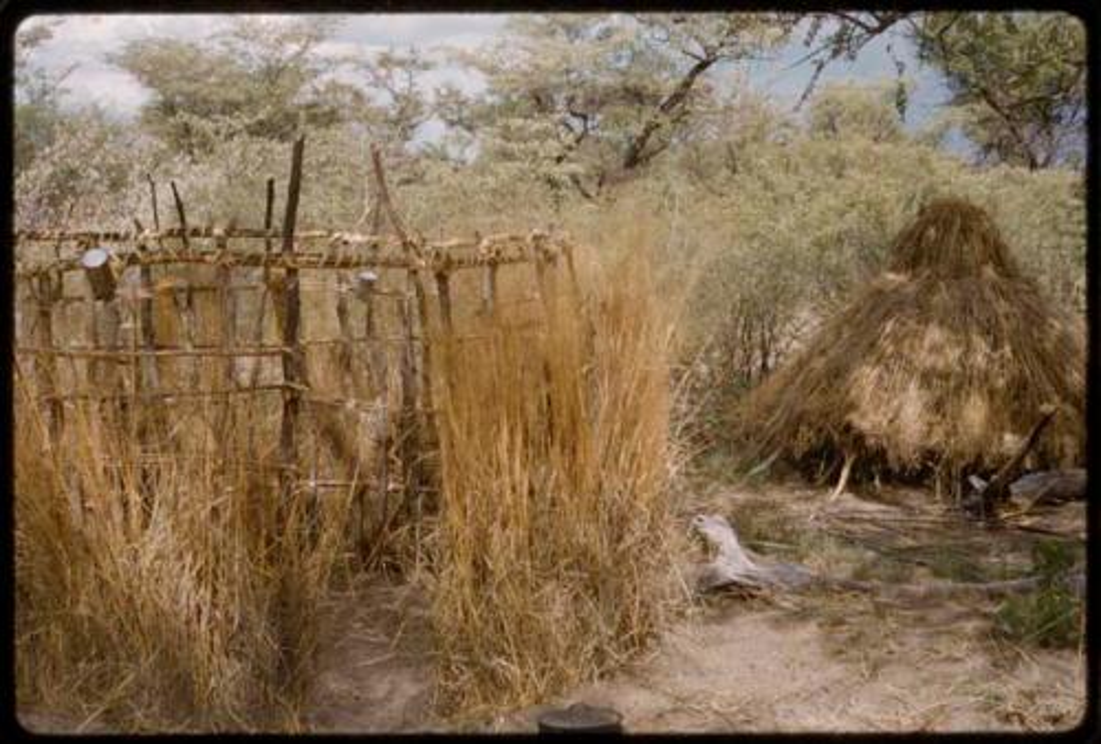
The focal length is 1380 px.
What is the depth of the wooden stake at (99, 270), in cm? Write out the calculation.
Opposite edges: (92, 247), (111, 300)
Physical size: about 12.9 cm
Size in pixels = sqrt((111 - 92)^2 + (300 - 247)^2) = 56 px
Depth = focal length * physical size / size in pixels = 1380 * 12.9 / 56 = 317.9 cm
